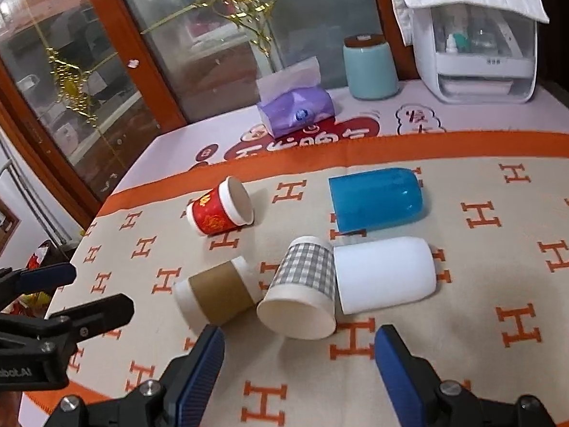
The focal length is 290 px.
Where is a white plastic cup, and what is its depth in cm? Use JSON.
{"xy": [385, 275], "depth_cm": 25.2}
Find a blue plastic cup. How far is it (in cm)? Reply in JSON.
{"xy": [374, 198], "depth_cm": 31.0}
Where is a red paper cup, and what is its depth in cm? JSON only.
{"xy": [221, 207], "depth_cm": 37.1}
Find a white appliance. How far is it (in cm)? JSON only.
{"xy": [476, 51], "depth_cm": 37.5}
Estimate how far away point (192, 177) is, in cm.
55.1
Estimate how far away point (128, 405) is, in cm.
6.7
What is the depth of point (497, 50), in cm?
36.2
